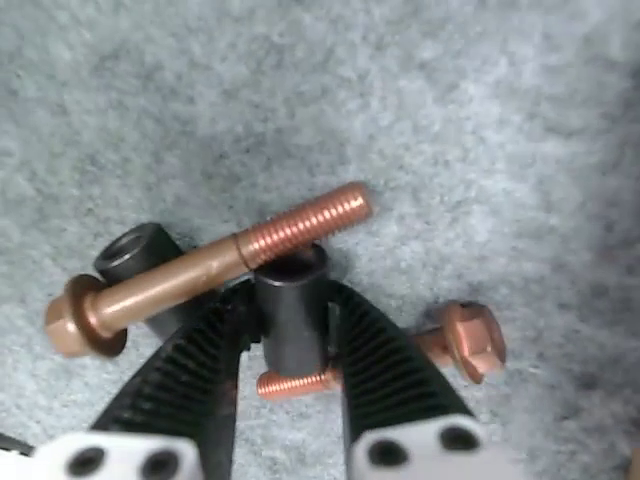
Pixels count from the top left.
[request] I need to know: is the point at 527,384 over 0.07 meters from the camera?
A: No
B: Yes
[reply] B
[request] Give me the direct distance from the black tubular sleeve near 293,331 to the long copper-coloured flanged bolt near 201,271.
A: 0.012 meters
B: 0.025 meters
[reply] B
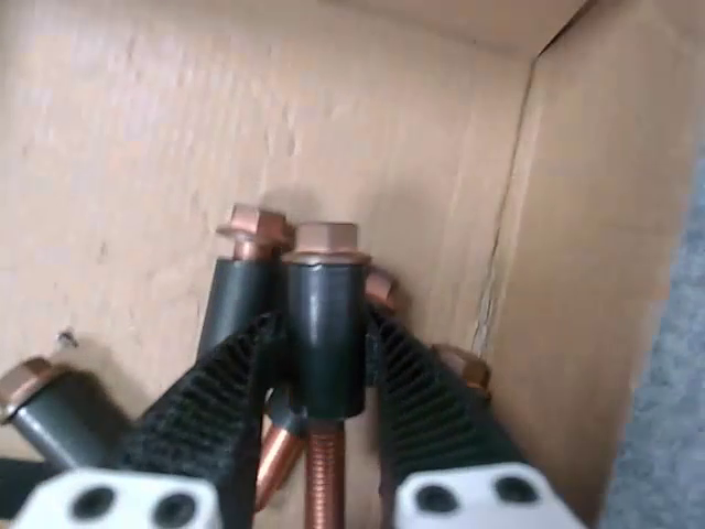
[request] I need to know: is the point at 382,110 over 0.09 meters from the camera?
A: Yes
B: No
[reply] A
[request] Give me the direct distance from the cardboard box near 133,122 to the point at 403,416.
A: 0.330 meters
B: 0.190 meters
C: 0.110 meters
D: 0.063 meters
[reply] C
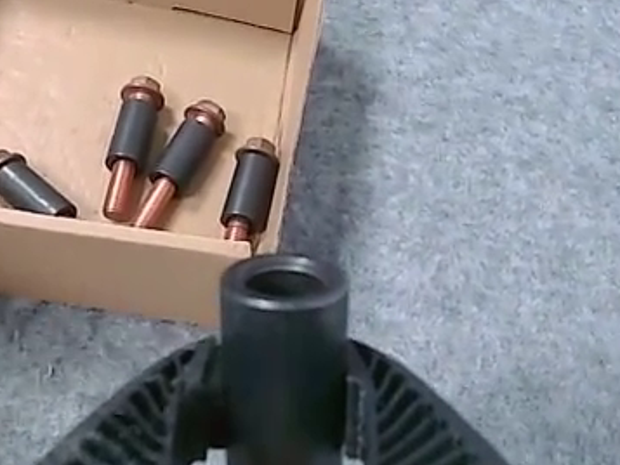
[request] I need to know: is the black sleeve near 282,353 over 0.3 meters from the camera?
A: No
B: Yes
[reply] A
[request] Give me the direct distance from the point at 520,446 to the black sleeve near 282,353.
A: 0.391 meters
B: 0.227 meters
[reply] B
